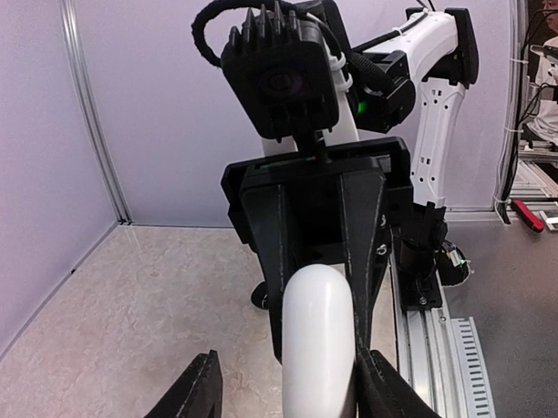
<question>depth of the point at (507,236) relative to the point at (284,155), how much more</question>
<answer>0.403m</answer>
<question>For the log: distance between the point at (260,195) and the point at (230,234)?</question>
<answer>0.595m</answer>
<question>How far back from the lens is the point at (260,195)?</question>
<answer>0.151m</answer>
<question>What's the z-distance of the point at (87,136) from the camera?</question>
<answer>0.753m</answer>
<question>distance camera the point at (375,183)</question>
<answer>0.138m</answer>
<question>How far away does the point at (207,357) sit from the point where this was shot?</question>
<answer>0.091m</answer>
